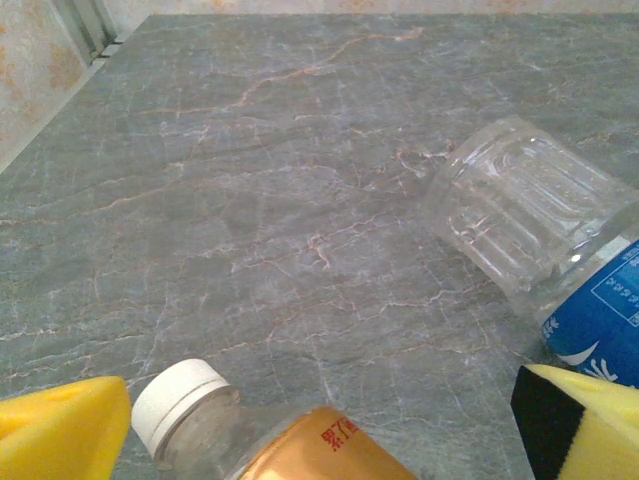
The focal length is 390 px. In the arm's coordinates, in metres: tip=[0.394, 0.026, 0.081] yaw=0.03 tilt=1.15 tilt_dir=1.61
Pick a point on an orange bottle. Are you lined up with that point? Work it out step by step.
Orange bottle: pixel (301, 444)
Spot straight below the gripper: (321, 406)
Offset right in the picture ≈ -0.005 m
Offset up in the picture ≈ -0.011 m
Picture right, in the arm's axes = (cos(yaw), sin(yaw)) = (cos(0.03), sin(0.03)) = (1.000, 0.030)
Picture up, in the arm's axes = (-sin(yaw), cos(yaw)) = (-0.030, 1.000)
Move = offset right * picture right + offset up * picture up = -0.005 * (1.000, 0.030) + (-0.011) * (-0.030, 1.000) = (-0.005, -0.011) m
Goal = tip + move = (0.394, 0.026) + (-0.005, -0.011) = (0.389, 0.015) m
Distance to move = sqrt((-0.005)^2 + (-0.011)^2) = 0.012 m
Lined up (within 0.02 m)? 0.012 < 0.02, so yes
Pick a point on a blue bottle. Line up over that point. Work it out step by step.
Blue bottle: pixel (529, 241)
Spot straight below the gripper: (321, 406)
Offset right in the picture ≈ 0.080 m
Offset up in the picture ≈ 0.063 m
Picture right, in the arm's axes = (cos(yaw), sin(yaw)) = (cos(0.03), sin(0.03)) = (1.000, 0.030)
Picture up, in the arm's axes = (-sin(yaw), cos(yaw)) = (-0.030, 1.000)
Move = offset right * picture right + offset up * picture up = 0.080 * (1.000, 0.030) + 0.063 * (-0.030, 1.000) = (0.078, 0.065) m
Goal = tip + move = (0.394, 0.026) + (0.078, 0.065) = (0.472, 0.091) m
Distance to move = sqrt(0.078^2 + 0.065^2) = 0.102 m
Lined up to begin with (within 0.02 m)? 0.102 >= 0.02, so no
